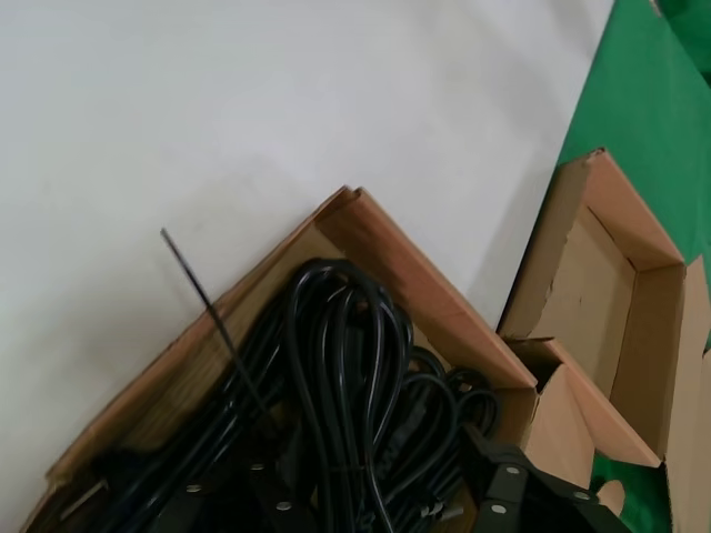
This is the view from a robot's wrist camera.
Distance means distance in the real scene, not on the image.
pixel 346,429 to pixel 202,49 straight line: 23.3 centimeters.
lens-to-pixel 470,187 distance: 37.8 centimeters.
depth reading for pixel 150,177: 22.8 centimeters.
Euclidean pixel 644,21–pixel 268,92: 74.9 centimeters.
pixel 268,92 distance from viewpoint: 28.0 centimeters.
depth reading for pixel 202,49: 25.9 centimeters.
